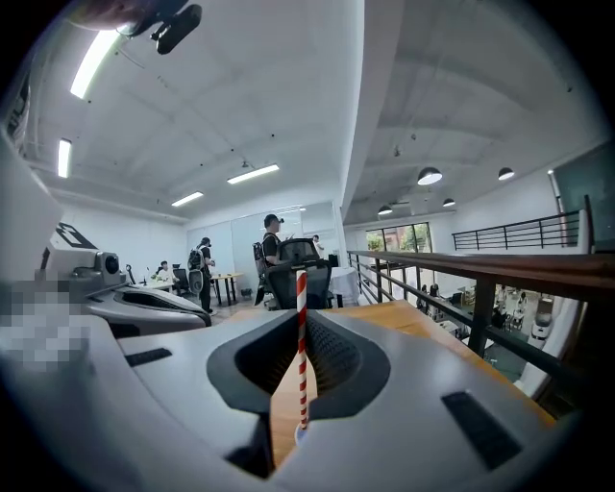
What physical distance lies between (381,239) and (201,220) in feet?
22.14

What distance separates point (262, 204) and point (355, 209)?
3.59 metres

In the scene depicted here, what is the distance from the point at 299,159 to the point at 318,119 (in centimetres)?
121.0

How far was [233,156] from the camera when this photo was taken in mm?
3016

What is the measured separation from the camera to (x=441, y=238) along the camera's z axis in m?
4.82

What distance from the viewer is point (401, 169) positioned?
12.678 feet

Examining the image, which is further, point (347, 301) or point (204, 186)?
point (204, 186)

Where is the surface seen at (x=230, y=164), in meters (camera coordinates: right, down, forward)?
(-1.996, -2.050, 3.266)

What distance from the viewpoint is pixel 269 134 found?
258.9 cm

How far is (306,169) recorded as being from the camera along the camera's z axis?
369.3 cm

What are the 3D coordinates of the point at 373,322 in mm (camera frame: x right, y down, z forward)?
(282, 336, 542)

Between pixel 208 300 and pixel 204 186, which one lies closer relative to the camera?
pixel 208 300

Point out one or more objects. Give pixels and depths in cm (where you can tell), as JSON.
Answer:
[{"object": "dark railing", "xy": [500, 268]}, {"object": "wooden table", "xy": [285, 408]}, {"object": "red-and-white striped straw", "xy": [303, 358]}, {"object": "black office chair", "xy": [280, 283], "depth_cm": 109.6}, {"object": "person", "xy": [271, 245], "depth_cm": 172.7}]

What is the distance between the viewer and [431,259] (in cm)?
55.2

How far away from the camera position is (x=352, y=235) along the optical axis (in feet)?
18.65

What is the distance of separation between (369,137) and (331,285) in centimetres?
168.3

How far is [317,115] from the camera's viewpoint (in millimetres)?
2250

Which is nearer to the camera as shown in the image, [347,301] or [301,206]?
[347,301]
